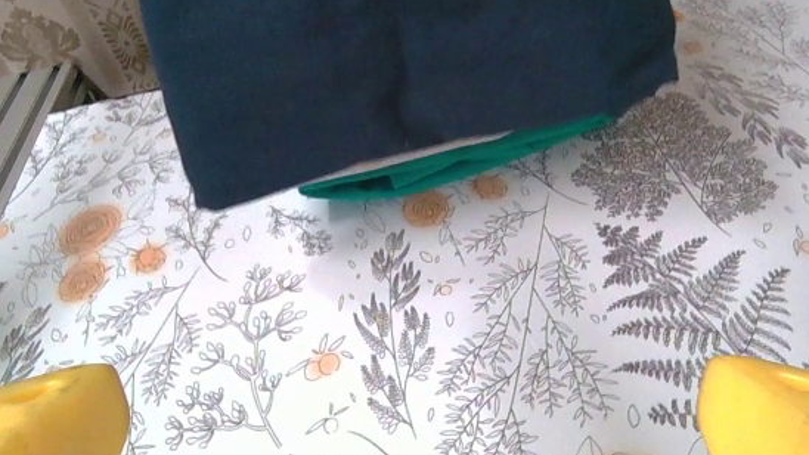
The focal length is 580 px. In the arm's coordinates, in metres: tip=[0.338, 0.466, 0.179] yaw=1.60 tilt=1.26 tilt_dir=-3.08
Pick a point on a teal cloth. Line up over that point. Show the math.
Teal cloth: at (452, 166)
Spot straight below the gripper: below the image
Gap right in the image ~ 0.011 m
Gap up in the image ~ 0.210 m
Image right, in the arm's axes = (cos(yaw), sin(yaw)) = (cos(1.60), sin(1.60)) = (-0.029, 1.000)
Image up, in the arm's axes = (-sin(yaw), cos(yaw)) = (-1.000, -0.029)
Move = gap right * image right + gap up * image up = 0.011 * (-0.029, 1.000) + 0.210 * (-1.000, -0.029) = (-0.210, 0.005) m
Target = tip + move = (0.338, 0.466) + (-0.210, 0.005) = (0.128, 0.471) m
Length of the move = sqrt((-0.210)**2 + 0.005**2) = 0.210 m
Lined up before moving (within 0.02 m)? 0.210 >= 0.02, so no
